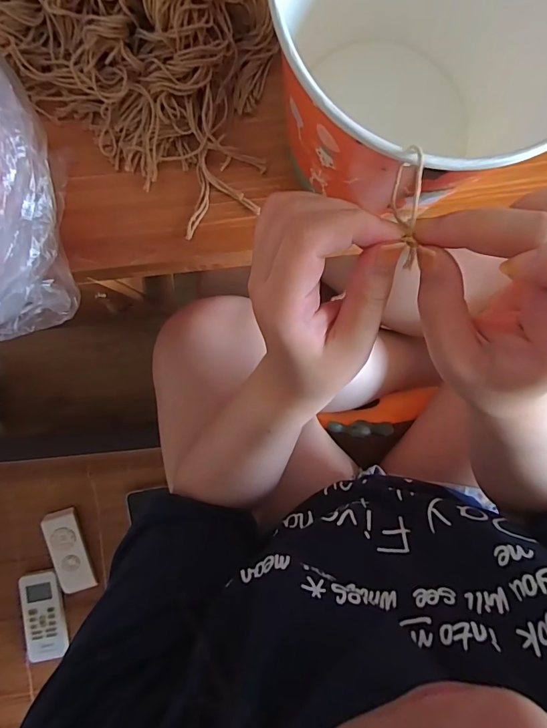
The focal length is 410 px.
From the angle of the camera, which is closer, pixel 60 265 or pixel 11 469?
pixel 60 265

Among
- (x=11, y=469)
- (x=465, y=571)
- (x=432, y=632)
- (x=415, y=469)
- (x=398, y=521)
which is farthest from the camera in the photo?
(x=11, y=469)

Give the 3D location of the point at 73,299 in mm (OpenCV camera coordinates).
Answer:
(-142, -46, 290)

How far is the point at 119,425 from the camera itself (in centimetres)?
104.4

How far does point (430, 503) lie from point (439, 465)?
18.9cm

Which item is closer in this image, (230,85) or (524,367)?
(524,367)

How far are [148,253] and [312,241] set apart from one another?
17.0 centimetres

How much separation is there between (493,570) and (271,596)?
15.1 centimetres

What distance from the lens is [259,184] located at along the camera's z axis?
0.991 feet

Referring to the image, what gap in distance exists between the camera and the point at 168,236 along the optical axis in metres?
0.300

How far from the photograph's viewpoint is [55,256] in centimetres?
26.7

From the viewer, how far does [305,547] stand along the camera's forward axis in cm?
31.8

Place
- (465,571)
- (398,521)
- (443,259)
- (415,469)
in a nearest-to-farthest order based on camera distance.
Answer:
(443,259) → (465,571) → (398,521) → (415,469)

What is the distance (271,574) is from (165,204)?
277 millimetres

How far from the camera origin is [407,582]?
0.299m

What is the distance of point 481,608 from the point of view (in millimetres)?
265

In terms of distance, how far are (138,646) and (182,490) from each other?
147 mm

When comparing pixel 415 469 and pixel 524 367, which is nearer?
pixel 524 367

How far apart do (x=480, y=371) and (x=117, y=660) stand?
26.1 cm

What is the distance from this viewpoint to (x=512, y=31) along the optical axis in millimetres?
236

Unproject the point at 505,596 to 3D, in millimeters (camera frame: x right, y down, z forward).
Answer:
(150, 150, 263)

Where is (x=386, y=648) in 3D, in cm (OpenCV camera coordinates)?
(6.6, 16.7, 23.9)

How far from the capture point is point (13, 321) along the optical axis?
29.2 centimetres
